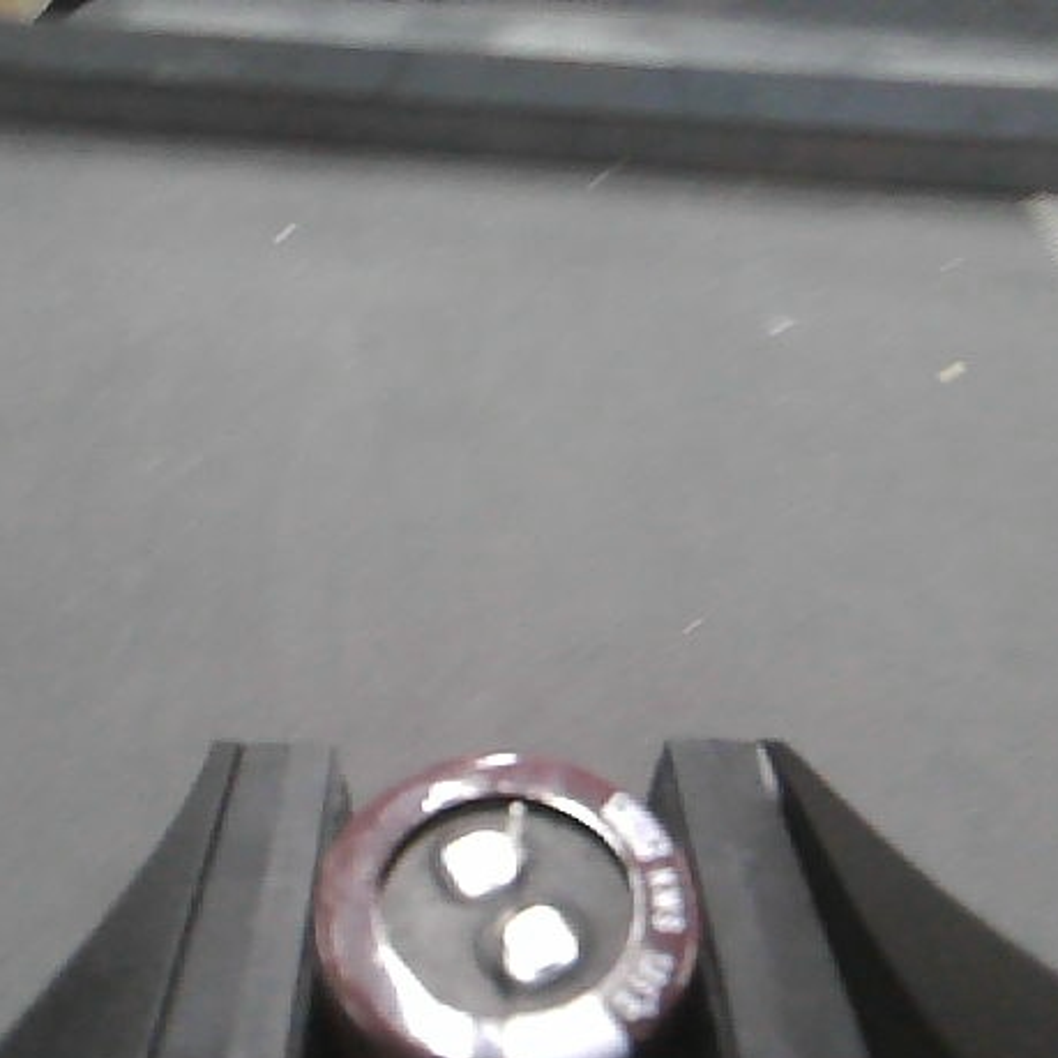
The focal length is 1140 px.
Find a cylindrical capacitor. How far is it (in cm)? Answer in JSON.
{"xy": [505, 911], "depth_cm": 8.7}
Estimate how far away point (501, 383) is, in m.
0.594
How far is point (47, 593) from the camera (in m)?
0.482
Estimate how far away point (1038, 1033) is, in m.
0.067
